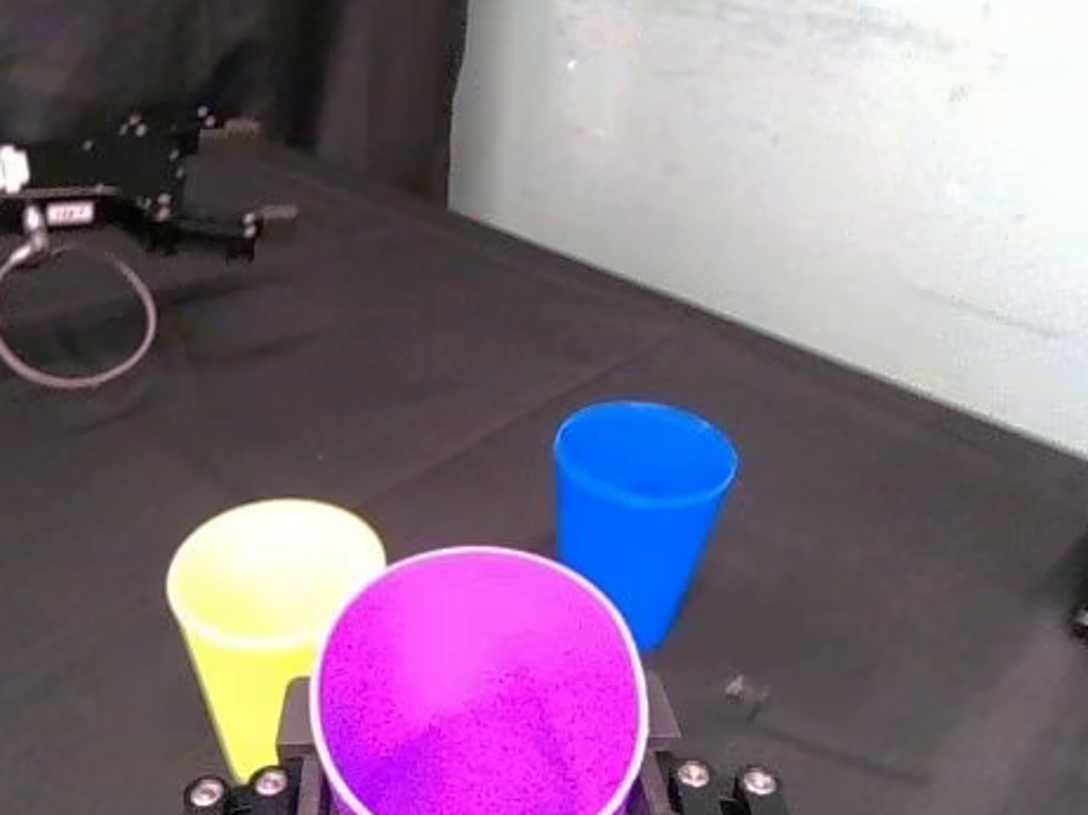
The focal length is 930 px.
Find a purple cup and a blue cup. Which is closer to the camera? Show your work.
Purple cup: pixel (476, 684), depth ≈ 18.6 cm
Blue cup: pixel (644, 467), depth ≈ 36.9 cm
Depths: 18.6 < 36.9
Closer: purple cup
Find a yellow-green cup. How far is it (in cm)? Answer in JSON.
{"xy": [267, 573], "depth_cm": 30.4}
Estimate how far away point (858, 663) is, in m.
0.356
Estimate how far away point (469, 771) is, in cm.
19.6
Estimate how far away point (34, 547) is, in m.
0.407
